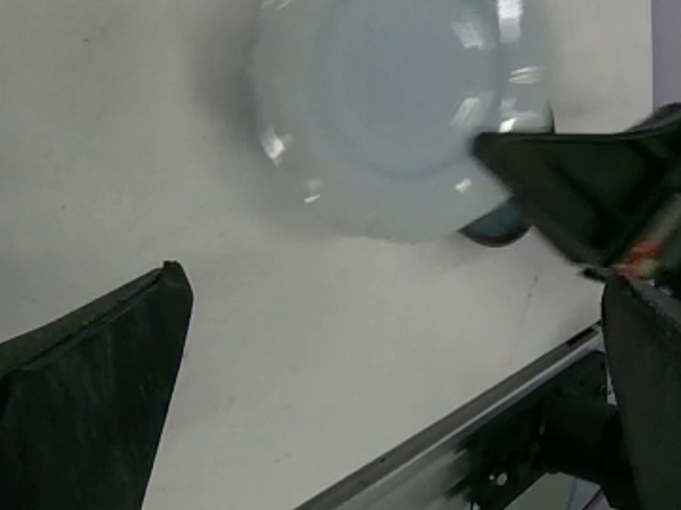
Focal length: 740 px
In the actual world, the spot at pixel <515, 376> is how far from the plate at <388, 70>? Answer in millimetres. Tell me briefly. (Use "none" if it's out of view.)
About 324 millimeters.
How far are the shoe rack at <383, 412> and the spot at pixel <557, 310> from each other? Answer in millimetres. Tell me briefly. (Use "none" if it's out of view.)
none
